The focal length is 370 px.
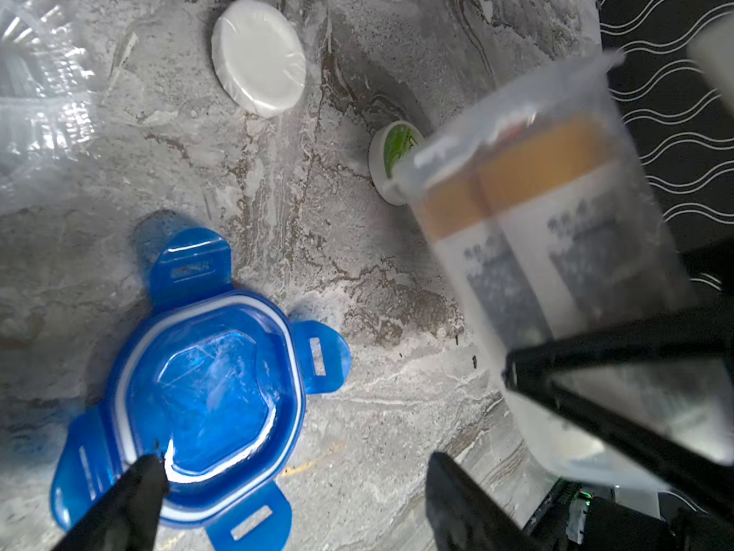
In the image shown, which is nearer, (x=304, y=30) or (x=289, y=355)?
(x=289, y=355)

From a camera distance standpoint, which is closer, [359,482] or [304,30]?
[304,30]

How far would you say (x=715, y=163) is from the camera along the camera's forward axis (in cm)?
52.2

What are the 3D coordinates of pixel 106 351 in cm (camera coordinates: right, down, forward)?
(-9.1, 2.5, 11.6)

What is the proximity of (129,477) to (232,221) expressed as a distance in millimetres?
103

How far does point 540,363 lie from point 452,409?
12.6 centimetres

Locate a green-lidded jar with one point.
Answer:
(393,157)

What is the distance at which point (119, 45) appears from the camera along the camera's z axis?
12.0 centimetres

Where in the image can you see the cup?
[514, 99]

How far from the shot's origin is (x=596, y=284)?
5.89 inches

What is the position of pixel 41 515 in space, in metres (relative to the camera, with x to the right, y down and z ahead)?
(-0.102, 0.071, 0.102)

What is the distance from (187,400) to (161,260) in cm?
5.1

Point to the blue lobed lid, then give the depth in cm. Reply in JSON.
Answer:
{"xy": [209, 389], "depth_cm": 13.9}

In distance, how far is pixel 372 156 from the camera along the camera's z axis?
0.214 metres

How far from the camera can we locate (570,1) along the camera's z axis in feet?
1.495

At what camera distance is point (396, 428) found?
0.228m

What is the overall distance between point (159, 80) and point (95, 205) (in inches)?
2.07

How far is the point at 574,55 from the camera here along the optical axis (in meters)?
0.456

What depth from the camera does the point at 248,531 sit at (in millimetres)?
146

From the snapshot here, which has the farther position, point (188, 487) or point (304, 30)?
point (304, 30)

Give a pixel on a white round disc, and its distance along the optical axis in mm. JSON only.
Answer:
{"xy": [259, 57], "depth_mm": 151}
